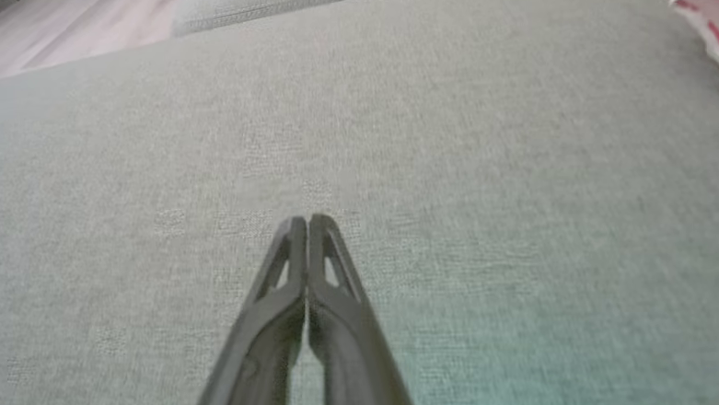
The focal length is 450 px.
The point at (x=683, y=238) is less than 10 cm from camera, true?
nope
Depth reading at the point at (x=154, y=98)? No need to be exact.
28 cm
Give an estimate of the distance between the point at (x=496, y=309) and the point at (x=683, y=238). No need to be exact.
7 cm
